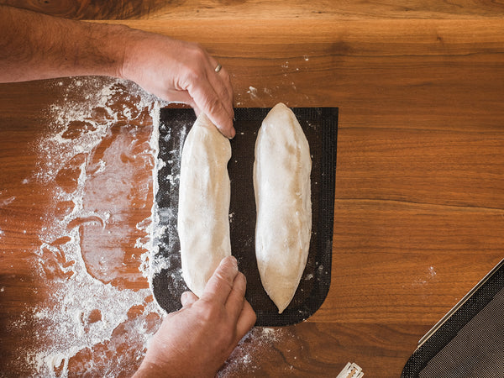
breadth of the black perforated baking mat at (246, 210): 9.7 inches.
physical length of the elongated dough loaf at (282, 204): 11.1 inches.
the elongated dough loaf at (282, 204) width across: 2.9 inches.
